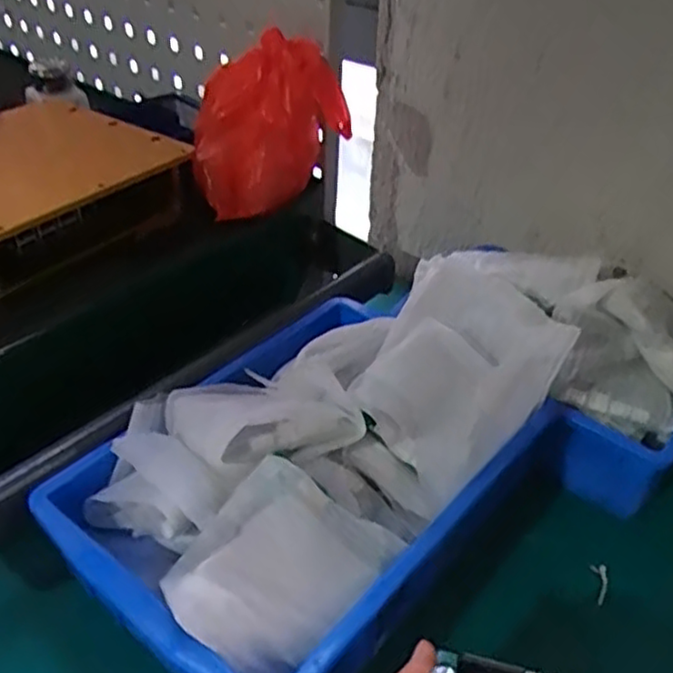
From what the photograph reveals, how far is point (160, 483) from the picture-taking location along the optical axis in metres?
0.450

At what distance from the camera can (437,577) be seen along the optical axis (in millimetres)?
457

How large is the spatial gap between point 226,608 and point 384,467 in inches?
5.24

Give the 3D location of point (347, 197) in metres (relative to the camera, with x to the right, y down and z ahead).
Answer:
(0.012, -0.145, 0.750)

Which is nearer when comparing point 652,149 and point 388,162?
point 652,149

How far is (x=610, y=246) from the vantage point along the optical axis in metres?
0.598

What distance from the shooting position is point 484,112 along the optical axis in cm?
62.0

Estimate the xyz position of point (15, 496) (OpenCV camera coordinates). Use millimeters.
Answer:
(-186, 92, 415)

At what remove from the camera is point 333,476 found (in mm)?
419

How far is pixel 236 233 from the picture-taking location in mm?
557

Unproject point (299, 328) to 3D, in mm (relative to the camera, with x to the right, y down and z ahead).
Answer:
(-29, -6, 559)

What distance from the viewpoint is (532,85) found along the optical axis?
23.43 inches

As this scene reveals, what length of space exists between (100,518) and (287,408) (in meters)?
0.143

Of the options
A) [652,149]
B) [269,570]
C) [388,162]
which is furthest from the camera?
[388,162]

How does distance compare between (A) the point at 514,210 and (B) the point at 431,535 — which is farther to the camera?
(A) the point at 514,210

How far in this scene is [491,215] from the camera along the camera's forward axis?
2.171 ft

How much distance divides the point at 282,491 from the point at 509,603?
18.8cm

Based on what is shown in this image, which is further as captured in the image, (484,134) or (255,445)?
(484,134)

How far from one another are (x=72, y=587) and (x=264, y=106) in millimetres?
379

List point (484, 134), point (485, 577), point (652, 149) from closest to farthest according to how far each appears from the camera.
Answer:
point (485, 577), point (652, 149), point (484, 134)

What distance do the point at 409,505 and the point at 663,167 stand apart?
1.129 ft

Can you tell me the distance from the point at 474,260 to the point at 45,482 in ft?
1.175

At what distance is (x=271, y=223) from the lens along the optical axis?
1.927ft
